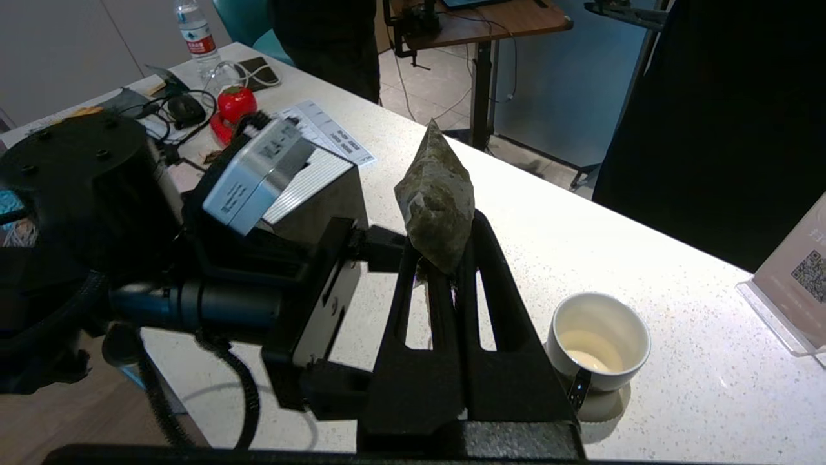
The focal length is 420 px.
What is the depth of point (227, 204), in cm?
19.7
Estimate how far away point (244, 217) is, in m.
0.200
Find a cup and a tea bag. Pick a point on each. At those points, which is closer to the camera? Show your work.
Cup: pixel (597, 346), depth ≈ 43.5 cm
Tea bag: pixel (434, 188), depth ≈ 9.8 cm
Compare the depths: 9.8 < 43.5
Closer: tea bag
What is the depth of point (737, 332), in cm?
47.5
